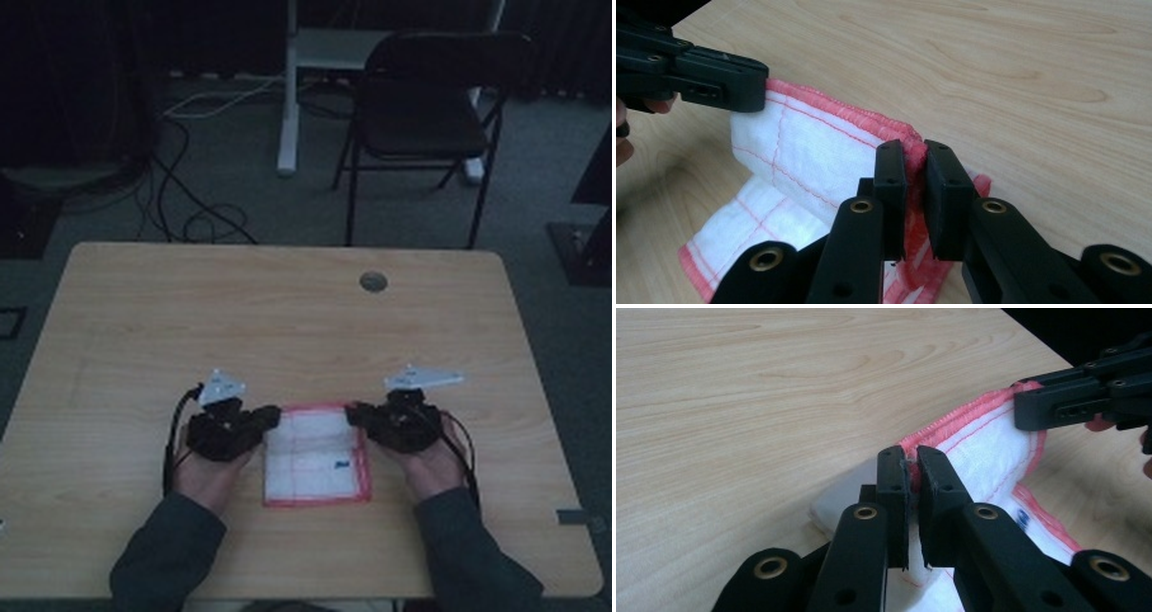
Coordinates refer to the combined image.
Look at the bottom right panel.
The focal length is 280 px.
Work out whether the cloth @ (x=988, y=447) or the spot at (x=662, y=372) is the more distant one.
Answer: The spot at (x=662, y=372).
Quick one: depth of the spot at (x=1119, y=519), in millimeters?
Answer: 229 millimeters.
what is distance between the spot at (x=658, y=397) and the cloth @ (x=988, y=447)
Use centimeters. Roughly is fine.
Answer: 19 centimeters.
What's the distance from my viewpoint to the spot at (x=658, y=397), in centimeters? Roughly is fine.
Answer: 16 centimeters.
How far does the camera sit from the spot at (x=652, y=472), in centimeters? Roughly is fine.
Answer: 14 centimeters.
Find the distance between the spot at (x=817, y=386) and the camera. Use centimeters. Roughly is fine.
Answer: 21 centimeters.
